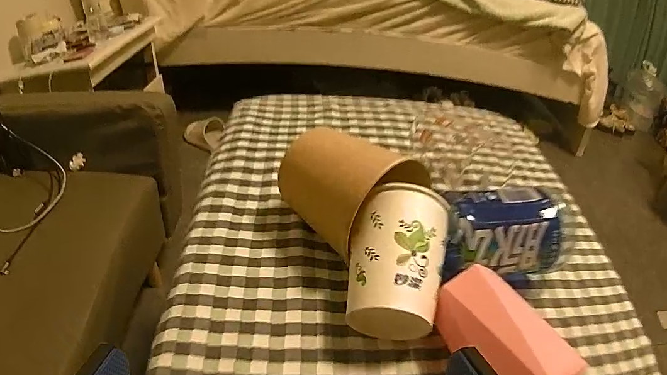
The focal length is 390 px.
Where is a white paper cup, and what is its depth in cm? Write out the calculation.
Position in the image: (400, 229)
Edges: (385, 339), (406, 184)
Size in the image = √((406 − 385)² + (339 − 184)²) = 156 px
Physical size ≈ 9.6 cm
Depth = focal length × physical size ÷ size in the image = 390 × 9.6 ÷ 156 = 24.0 cm
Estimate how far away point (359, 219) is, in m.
0.242
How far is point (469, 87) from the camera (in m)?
1.459
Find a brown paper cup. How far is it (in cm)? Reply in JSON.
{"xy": [330, 170], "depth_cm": 25.0}
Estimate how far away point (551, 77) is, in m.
1.137
